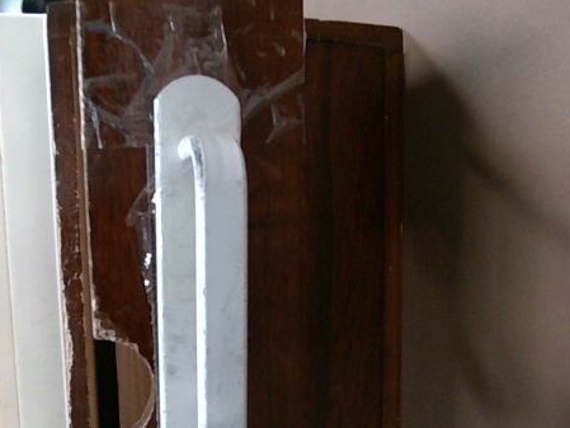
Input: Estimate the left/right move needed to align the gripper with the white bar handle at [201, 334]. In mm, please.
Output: 9 millimetres right
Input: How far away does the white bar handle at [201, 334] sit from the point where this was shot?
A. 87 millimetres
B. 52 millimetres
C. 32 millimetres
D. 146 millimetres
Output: D.
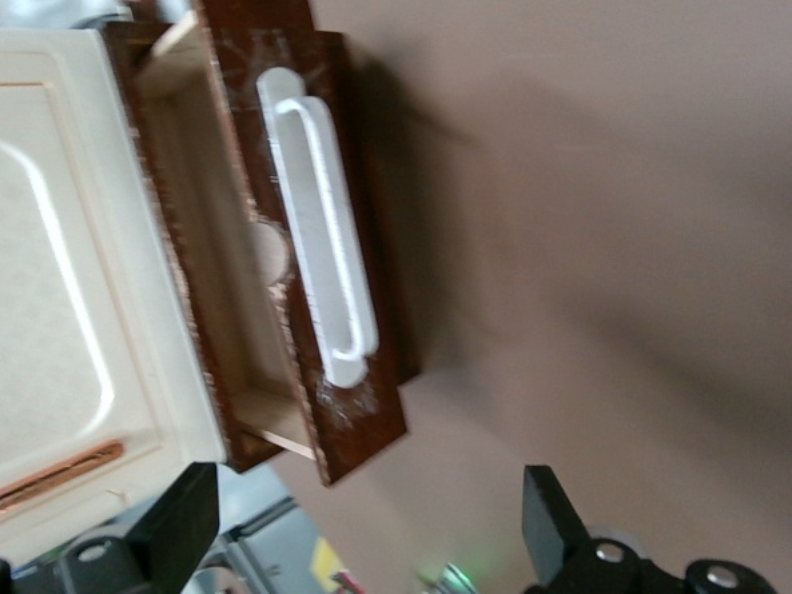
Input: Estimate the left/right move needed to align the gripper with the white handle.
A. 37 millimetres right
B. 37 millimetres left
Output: B.
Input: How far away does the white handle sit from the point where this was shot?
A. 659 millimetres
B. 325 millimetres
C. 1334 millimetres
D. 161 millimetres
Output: B.
